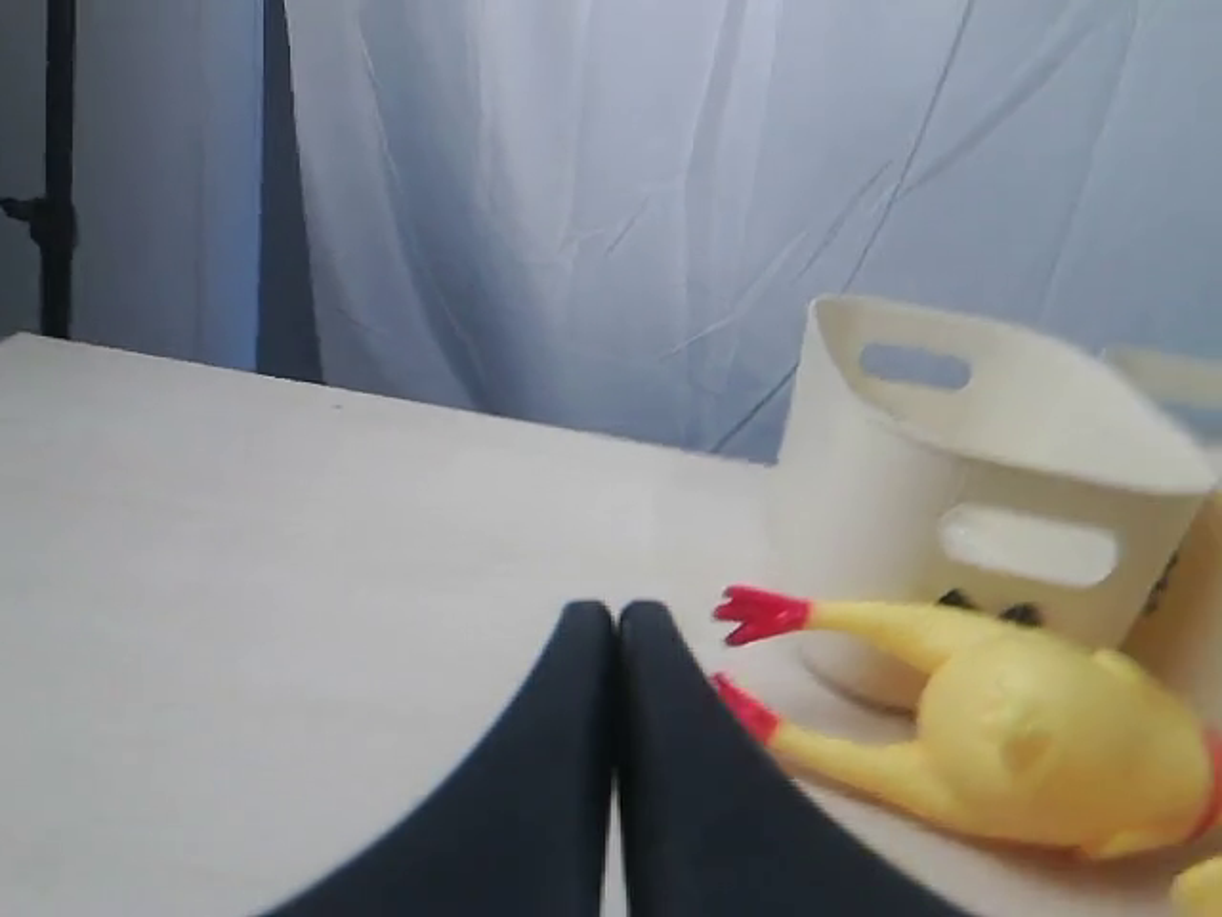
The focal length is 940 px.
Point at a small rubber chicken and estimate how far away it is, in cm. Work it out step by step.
Location: (1051, 744)
Edges: (940, 826), (992, 617)
Size in the image = sqrt((992 - 940)^2 + (826 - 617)^2) = 215 px
Physical size: about 9.3 cm
Distance from the camera = focal length * physical size / size in the image = 940 * 9.3 / 215 = 40.7 cm
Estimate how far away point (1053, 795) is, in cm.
37.5
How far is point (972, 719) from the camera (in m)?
0.388
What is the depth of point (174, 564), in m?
0.480
